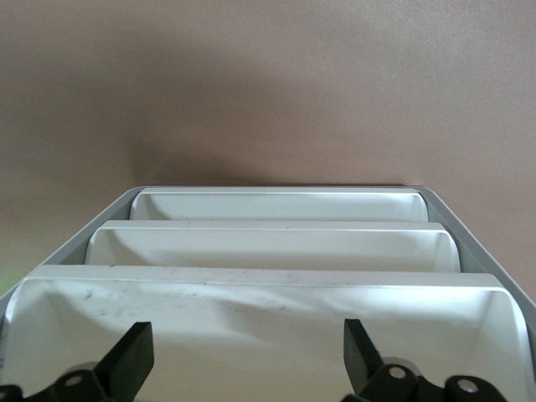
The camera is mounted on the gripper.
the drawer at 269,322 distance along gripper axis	1 centimeter
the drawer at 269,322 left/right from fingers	1 centimeter to the right
